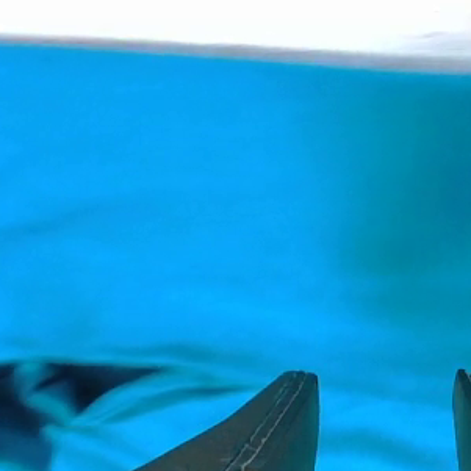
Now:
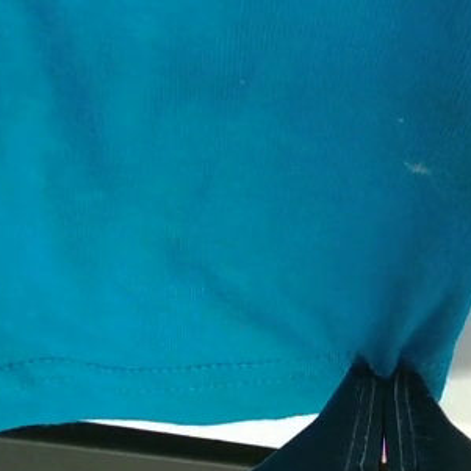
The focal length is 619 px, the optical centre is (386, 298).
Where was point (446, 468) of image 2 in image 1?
on the gripper
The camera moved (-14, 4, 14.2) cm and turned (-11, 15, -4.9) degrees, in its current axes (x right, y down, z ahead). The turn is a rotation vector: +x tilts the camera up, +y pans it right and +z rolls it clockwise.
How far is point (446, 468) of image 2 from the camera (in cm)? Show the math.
In image 1: it moves with the camera, so can't triangulate
Depth ≈ 8.4 cm
